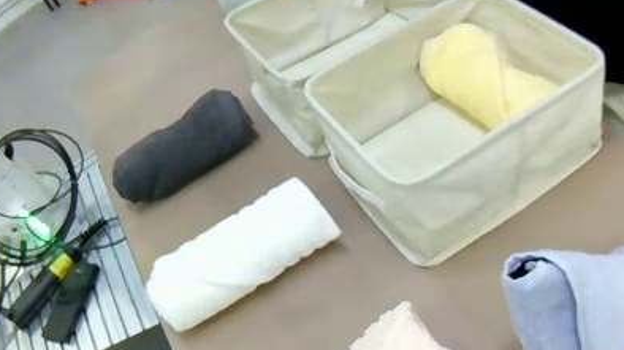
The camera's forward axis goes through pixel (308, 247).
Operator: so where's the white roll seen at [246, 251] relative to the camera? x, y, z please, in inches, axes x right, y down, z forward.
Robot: (-2.6, 0.2, 24.2)
